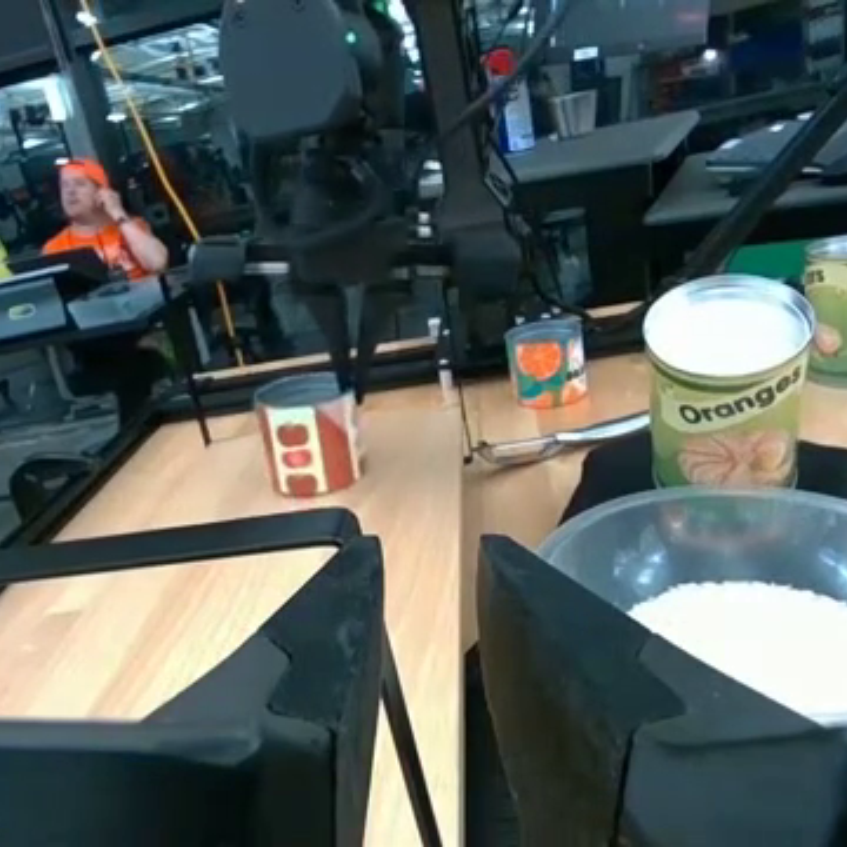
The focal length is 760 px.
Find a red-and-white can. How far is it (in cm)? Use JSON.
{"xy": [304, 408], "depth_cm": 45.9}
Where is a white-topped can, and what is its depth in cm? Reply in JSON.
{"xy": [728, 330], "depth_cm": 32.8}
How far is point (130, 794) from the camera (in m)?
0.036
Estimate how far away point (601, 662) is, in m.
0.069
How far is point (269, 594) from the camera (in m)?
0.377
